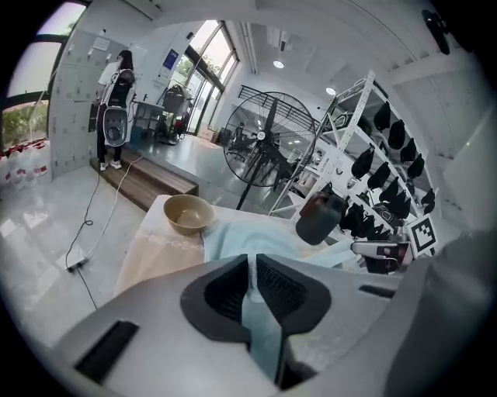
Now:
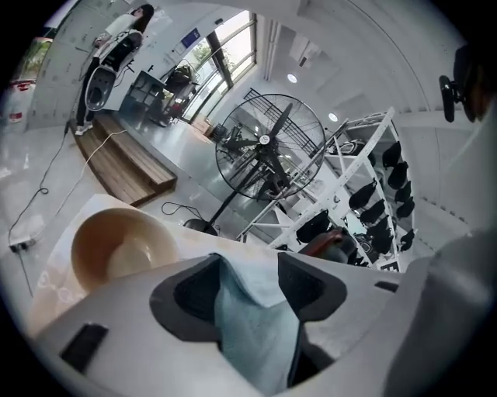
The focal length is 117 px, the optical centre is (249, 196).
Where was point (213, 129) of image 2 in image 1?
[218, 134]
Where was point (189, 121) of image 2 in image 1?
[194, 133]
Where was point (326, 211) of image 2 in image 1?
[330, 183]
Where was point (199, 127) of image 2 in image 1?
[204, 136]
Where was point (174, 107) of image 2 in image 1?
[177, 124]
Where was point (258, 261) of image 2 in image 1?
[266, 223]
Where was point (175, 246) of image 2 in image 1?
[212, 207]
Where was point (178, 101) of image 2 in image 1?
[179, 118]
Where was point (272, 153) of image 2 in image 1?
[271, 145]
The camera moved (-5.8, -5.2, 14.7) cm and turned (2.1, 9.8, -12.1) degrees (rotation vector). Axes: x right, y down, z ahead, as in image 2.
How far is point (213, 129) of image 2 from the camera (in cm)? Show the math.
Same point in image 1: (218, 134)
Lens distortion: too large to triangulate
Depth ≈ 482.9 cm
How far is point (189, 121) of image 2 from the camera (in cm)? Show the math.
Same point in image 1: (194, 133)
Lens distortion: too large to triangulate
Depth ≈ 422.3 cm
